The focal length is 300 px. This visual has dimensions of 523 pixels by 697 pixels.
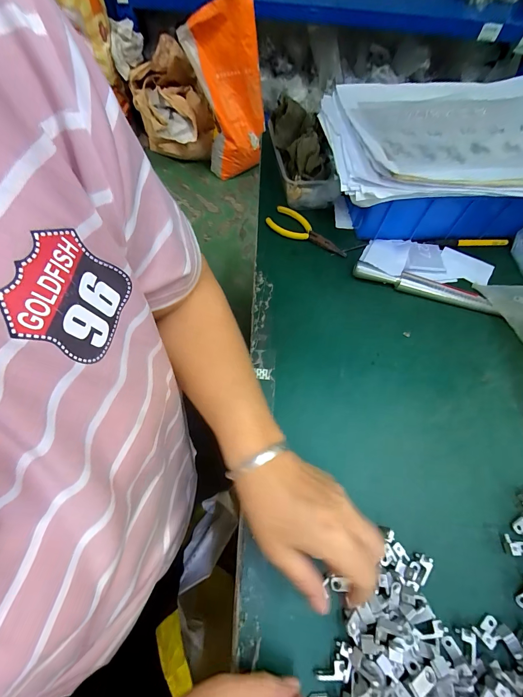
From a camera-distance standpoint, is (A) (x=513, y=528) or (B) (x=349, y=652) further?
(A) (x=513, y=528)

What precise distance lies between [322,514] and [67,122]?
0.259 metres

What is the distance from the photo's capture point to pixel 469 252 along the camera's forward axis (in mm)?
448

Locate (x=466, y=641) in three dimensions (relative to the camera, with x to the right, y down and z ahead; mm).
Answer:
(166, 238, 246)

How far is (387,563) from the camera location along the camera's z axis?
27.2 cm

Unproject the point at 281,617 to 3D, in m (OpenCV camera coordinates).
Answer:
(0.016, 0.224, 0.253)

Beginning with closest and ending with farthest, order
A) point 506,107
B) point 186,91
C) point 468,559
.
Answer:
point 468,559, point 506,107, point 186,91

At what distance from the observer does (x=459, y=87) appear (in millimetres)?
432

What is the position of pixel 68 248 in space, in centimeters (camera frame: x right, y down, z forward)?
(-9.3, -4.9, 14.7)

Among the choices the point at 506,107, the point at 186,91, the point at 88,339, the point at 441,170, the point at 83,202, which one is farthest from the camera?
the point at 186,91

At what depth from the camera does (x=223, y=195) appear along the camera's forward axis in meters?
1.806

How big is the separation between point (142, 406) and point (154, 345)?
4.4 centimetres

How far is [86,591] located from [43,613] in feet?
0.095

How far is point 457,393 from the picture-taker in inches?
13.70

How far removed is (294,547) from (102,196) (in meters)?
0.244

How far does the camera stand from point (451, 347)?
14.90 inches

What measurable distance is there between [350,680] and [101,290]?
0.333 meters

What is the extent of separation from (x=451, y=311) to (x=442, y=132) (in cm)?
24.1

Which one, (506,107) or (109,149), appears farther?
(506,107)

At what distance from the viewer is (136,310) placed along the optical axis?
0.195m

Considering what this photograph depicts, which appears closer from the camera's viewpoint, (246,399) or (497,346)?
(246,399)

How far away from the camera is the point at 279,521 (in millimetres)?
211

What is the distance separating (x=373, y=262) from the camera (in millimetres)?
412
